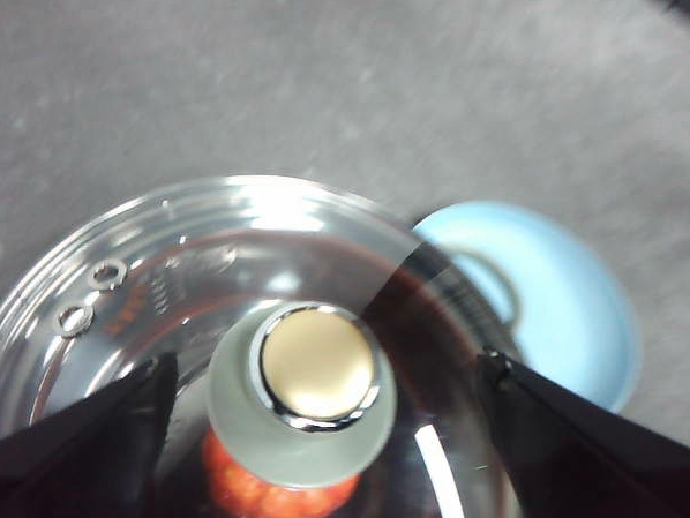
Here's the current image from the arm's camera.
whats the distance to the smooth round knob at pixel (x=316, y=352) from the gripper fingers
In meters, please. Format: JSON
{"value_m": 0.049}
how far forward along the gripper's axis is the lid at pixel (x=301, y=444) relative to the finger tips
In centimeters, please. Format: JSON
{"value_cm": 3.7}
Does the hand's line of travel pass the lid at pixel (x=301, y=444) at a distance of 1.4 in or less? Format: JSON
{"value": false}
